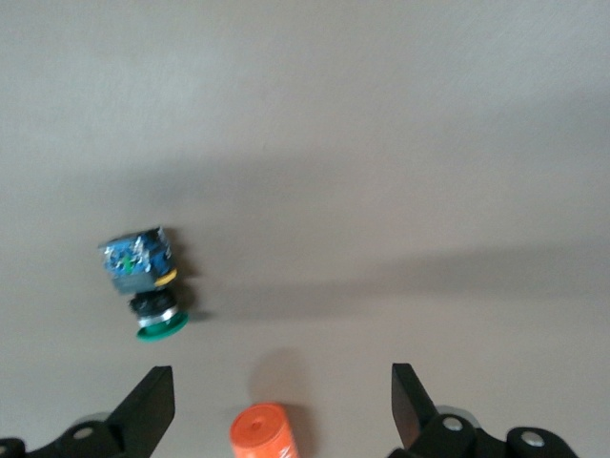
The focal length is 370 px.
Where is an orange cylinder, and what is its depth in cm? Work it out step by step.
Location: (262, 434)
Edge pixels: (230, 430), (291, 430)
Span in pixels = 291 - 230 = 61 px
True span ≈ 4.9 cm
Depth = focal length × true span / span in pixels = 370 × 4.9 / 61 = 29.7 cm
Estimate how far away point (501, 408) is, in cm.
27.5
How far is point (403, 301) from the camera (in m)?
0.259
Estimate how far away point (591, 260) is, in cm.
23.0
